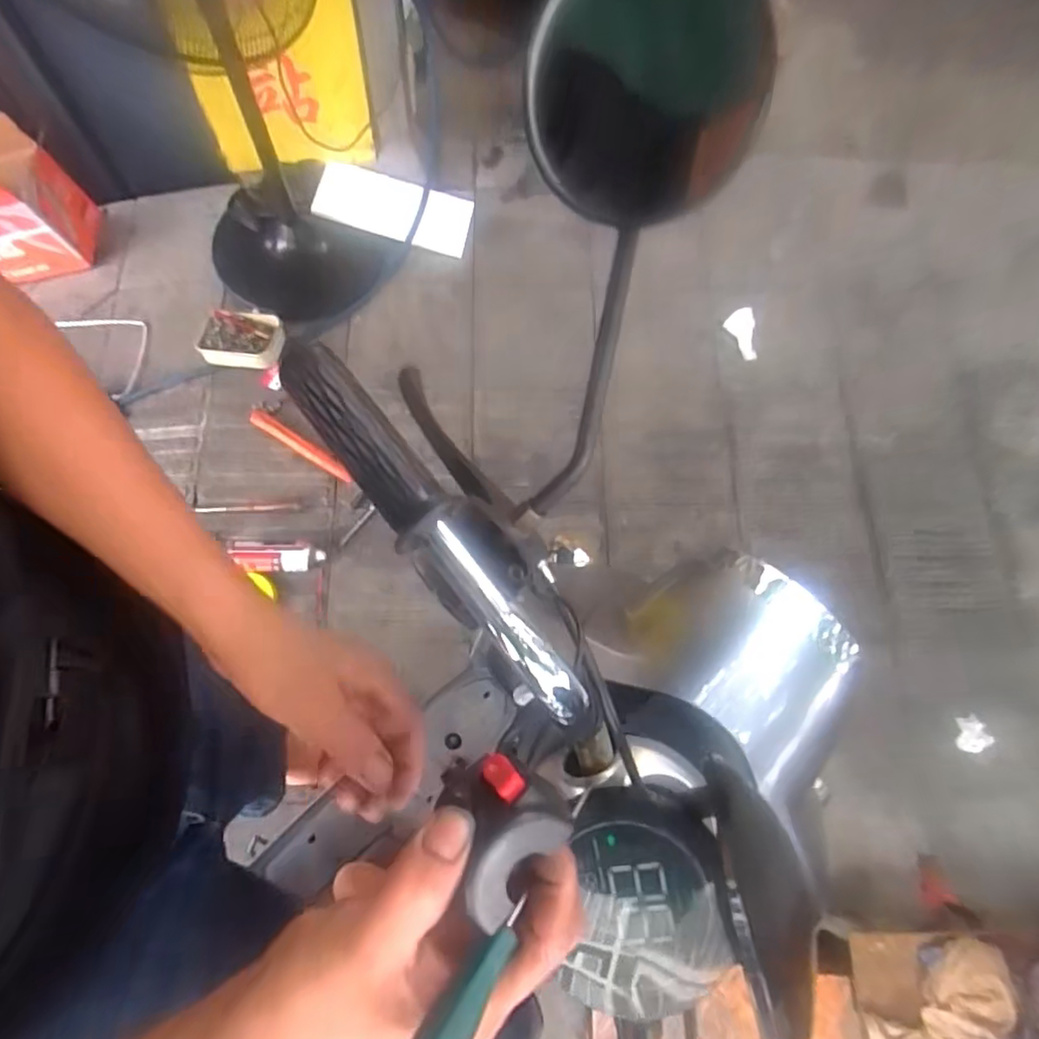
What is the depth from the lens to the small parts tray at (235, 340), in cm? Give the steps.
Edge pixels: (199, 335), (284, 344)
Actual span across the view ~ 19.5 cm
Span in the image = sqrt((284 - 199)**2 + (344 - 335)**2) = 85 px
Focal length ~ 640 px
Depth = focal length * actual span / span in the image = 640 * 19.5 / 85 = 146.8 cm
